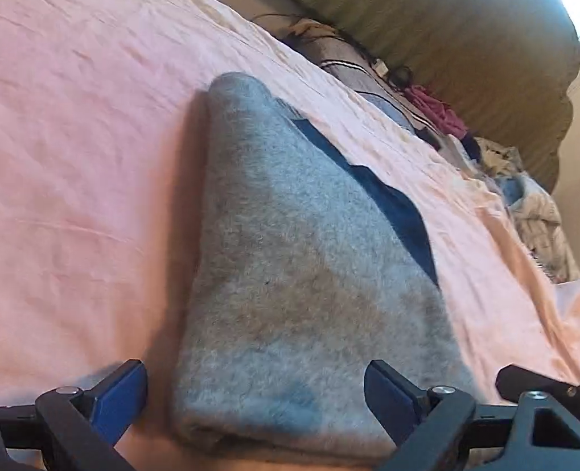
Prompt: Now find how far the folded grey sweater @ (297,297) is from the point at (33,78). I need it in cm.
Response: 18.8

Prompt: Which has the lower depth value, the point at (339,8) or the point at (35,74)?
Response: point at (35,74)

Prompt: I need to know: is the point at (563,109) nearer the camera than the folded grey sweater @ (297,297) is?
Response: No

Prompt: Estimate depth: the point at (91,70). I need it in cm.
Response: 24.0

